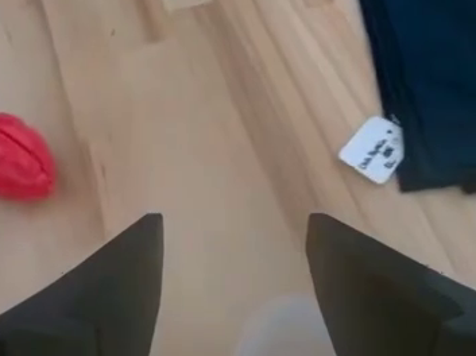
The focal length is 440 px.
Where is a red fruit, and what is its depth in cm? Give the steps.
Pixel: (3, 157)
Edge pixels: (0, 112), (6, 199)
Apparent size = √((6 - 0)² + (199 - 112)²) = 87 px
Real size ≈ 5.3 cm
Distance from the camera = focal length × real size / apparent size = 440 × 5.3 / 87 = 26.8 cm
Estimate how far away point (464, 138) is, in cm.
29.3
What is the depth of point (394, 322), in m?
0.069
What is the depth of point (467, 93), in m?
0.310
